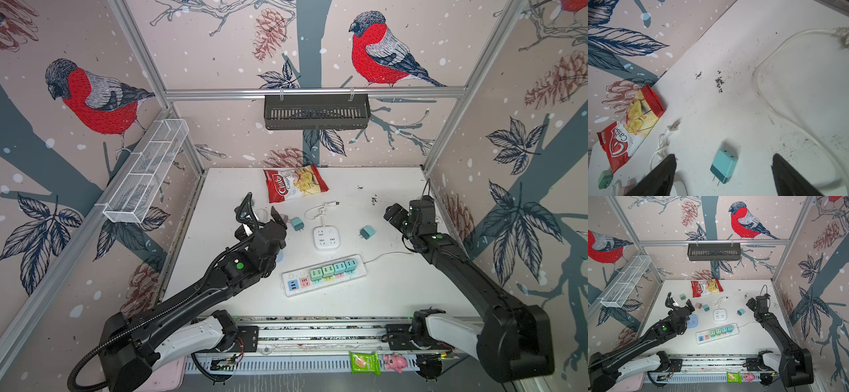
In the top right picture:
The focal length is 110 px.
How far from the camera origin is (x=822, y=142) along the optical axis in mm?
169

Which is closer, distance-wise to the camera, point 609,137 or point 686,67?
point 686,67

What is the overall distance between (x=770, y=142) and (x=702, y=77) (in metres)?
0.253

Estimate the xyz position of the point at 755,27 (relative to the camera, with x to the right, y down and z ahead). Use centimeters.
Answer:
(10.3, -18.3, 29.8)

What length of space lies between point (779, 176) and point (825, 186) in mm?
150

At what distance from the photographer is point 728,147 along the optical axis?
0.247 metres

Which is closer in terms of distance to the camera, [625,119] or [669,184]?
[669,184]

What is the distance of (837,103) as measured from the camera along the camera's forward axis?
170 millimetres

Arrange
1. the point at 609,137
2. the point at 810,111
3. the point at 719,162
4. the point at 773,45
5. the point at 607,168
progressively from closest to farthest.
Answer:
the point at 810,111 < the point at 719,162 < the point at 773,45 < the point at 609,137 < the point at 607,168

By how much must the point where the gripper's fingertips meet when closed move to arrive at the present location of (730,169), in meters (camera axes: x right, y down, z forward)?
(0.019, 0.075, 0.111)

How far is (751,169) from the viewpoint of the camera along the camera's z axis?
21.0 cm

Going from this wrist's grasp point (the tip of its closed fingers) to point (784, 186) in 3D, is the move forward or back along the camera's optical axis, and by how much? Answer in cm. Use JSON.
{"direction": "back", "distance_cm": 1.8}

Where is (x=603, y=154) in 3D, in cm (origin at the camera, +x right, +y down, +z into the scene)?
(-55.3, 25.2, 56.5)

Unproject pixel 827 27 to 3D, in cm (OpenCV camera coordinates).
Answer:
(21.7, -13.1, 20.5)

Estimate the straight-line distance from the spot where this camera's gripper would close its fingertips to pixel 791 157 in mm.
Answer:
158

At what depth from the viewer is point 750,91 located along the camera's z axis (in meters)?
0.256

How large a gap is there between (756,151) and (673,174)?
0.554 feet

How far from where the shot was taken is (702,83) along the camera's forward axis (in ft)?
1.137

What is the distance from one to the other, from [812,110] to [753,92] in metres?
0.111

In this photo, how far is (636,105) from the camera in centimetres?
42.1

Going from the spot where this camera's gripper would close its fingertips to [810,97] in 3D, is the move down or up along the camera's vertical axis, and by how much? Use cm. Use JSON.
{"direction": "up", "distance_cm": 5.0}

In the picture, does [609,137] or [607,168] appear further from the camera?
[607,168]

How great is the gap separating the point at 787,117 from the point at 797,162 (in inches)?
2.74

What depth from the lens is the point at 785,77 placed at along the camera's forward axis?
223 millimetres

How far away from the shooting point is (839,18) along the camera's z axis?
19.9 cm

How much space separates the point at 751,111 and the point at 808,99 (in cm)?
10.7

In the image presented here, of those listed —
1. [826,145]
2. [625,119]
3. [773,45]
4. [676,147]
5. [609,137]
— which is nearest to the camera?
[826,145]
